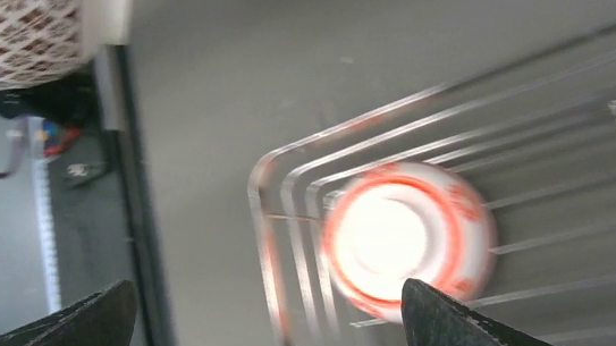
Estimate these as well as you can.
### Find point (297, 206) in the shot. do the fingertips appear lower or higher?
The fingertips are lower in the shot.

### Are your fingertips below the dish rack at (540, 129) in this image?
Yes.

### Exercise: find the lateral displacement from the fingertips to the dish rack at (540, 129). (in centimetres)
About 18.5 centimetres to the right.

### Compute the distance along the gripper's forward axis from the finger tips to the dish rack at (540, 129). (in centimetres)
Roughly 16.7 centimetres ahead of the tips.

